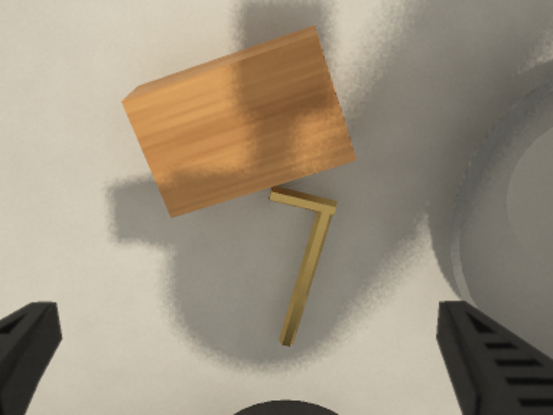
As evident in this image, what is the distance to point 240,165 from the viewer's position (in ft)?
0.736

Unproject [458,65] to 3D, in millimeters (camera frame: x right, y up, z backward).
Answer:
(66, 51, -234)

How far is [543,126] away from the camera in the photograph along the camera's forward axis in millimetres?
236

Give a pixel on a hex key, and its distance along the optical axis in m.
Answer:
(309, 255), 0.259 m

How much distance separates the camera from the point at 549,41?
0.230 metres

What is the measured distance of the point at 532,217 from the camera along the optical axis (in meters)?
0.252

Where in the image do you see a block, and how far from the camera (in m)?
[240,123], 0.219 m

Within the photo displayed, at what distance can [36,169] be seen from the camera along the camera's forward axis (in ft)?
0.833

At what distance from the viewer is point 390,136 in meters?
0.245

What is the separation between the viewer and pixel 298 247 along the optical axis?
0.264 meters

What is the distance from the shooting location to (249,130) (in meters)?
0.220
